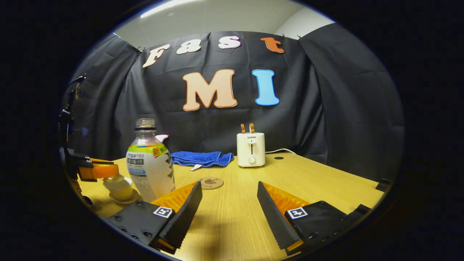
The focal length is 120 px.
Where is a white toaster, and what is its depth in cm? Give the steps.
Position in the image: (251, 149)
Edge pixels: (236, 145), (265, 144)
Span in pixels = √((265 − 236)² + (145 − 144)²) = 29 px
Actual span ≈ 12.7 cm
Depth = focal length × actual span / span in pixels = 120 × 12.7 / 29 = 52.6 cm
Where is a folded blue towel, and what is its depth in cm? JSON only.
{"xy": [201, 158], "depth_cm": 59.4}
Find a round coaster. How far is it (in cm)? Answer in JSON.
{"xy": [211, 182], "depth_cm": 35.1}
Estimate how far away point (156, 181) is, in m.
0.10
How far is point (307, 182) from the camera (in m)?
0.28
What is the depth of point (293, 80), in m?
0.69
